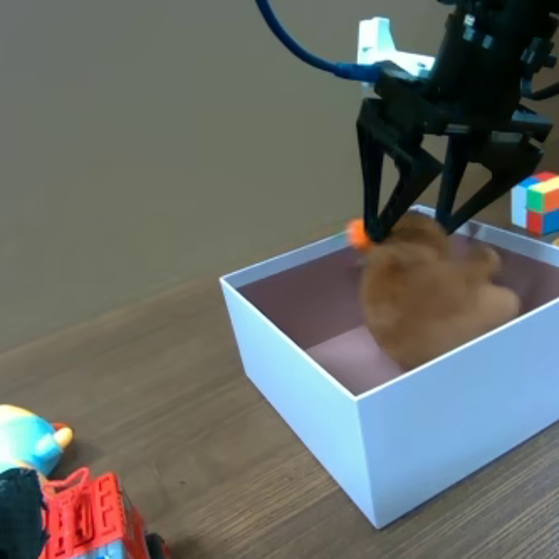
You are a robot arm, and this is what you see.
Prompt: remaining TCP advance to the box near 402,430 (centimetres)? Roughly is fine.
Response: The box near 402,430 is 15 centimetres ahead.

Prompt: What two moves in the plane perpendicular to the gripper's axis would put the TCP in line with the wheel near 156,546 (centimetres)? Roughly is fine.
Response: You'd move 7 centimetres to the left and 16 centimetres down.

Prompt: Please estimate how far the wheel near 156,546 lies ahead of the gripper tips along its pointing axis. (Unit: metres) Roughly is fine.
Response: Around 0.12 metres to go.

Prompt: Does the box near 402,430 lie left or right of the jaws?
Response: Hmm, right.

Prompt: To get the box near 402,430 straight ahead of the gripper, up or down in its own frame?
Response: In the gripper frame, the vertical direction toward the box near 402,430 is down.

